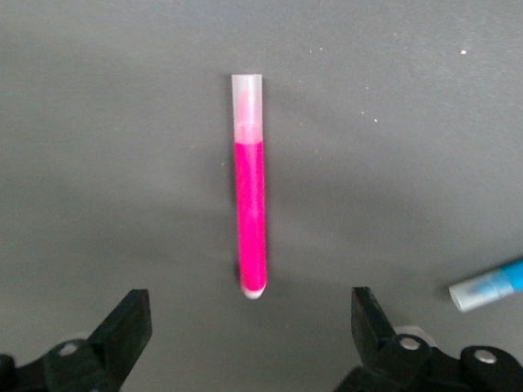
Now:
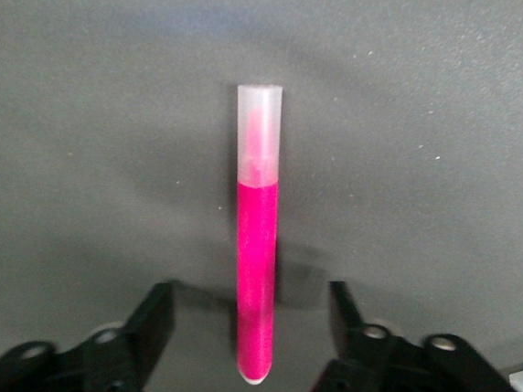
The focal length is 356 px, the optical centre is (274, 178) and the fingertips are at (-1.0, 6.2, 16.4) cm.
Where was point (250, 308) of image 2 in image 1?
[246, 230]
